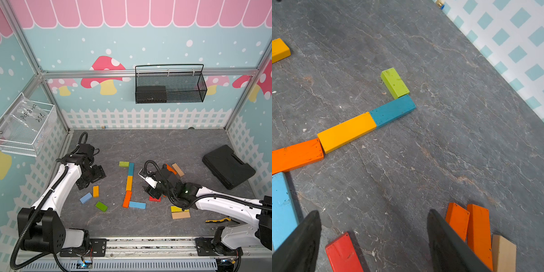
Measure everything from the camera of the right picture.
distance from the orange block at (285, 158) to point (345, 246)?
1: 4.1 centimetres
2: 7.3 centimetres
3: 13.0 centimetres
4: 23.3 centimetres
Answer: 3: 13.0 centimetres
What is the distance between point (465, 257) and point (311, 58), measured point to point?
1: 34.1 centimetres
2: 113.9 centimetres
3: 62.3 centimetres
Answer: 1: 34.1 centimetres
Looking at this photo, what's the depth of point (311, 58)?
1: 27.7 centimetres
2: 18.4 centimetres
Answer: 1: 27.7 centimetres
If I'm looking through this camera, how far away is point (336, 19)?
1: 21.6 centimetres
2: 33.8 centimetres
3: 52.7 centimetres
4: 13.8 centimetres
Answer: 2: 33.8 centimetres
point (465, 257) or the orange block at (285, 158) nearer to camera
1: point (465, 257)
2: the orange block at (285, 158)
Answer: 1: point (465, 257)
